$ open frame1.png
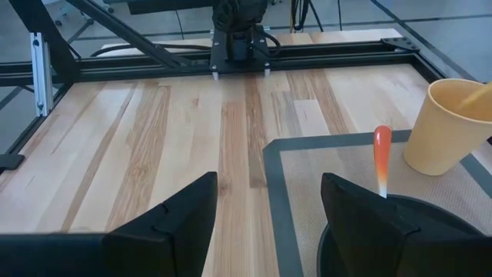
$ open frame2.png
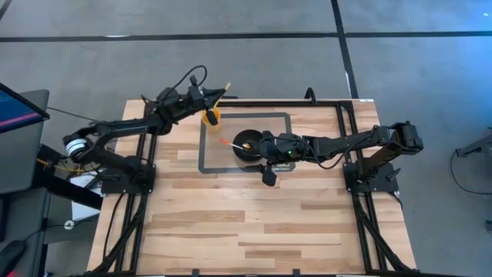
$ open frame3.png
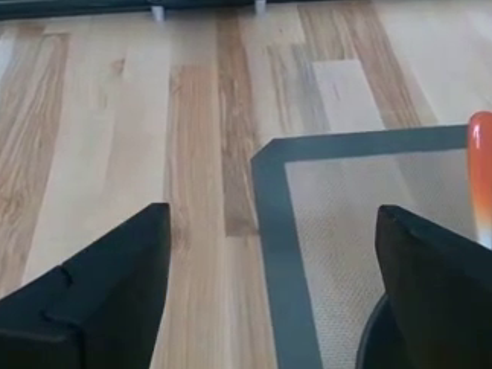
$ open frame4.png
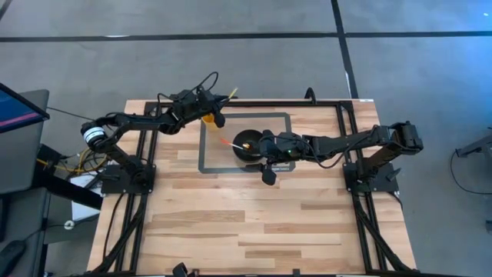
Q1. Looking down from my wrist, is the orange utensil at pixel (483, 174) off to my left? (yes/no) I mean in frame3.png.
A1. no

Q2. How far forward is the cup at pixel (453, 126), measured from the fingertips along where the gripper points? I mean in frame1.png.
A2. around 0.156 m

